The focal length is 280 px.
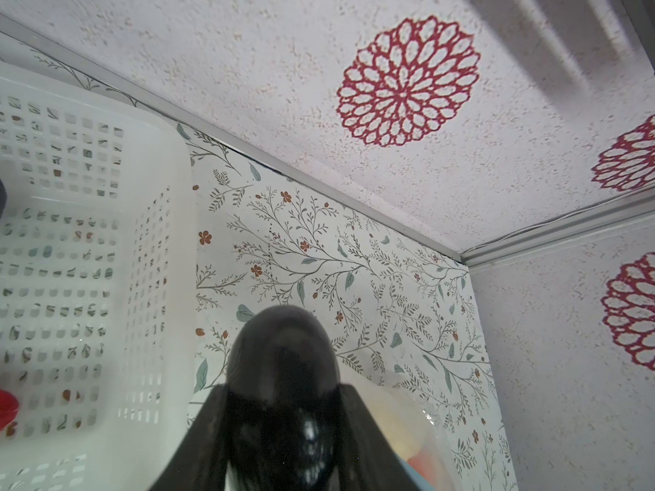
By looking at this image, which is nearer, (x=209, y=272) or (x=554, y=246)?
(x=209, y=272)

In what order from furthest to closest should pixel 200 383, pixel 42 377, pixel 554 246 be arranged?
pixel 554 246
pixel 200 383
pixel 42 377

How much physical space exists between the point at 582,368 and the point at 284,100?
0.668 m

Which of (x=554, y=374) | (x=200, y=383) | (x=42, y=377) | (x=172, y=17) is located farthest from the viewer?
(x=554, y=374)

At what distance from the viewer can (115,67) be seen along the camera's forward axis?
0.315 meters

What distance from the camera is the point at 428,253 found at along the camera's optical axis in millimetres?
618

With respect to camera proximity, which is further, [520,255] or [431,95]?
[520,255]

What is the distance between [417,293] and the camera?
0.544 meters

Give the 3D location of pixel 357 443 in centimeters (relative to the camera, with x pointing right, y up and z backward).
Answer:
(0.7, -4.5, -6.9)

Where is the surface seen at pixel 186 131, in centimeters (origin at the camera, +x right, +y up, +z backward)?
(-18.9, 14.2, -34.0)

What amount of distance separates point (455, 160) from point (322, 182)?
22.1 cm

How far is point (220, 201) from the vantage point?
33.8cm

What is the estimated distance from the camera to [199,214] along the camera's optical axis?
0.314 metres

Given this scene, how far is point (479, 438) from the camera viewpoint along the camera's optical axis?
1.677 ft

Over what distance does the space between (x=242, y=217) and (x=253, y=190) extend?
0.155ft

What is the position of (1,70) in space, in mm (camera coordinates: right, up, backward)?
(-212, 108, -145)

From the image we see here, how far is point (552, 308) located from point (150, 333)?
718 mm

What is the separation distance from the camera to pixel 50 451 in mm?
172

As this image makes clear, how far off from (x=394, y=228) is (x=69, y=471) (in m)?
0.545

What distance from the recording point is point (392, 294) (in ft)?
1.622

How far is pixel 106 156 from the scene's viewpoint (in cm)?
20.7

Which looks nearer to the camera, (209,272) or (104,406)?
(104,406)

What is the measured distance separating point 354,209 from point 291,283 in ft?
0.695
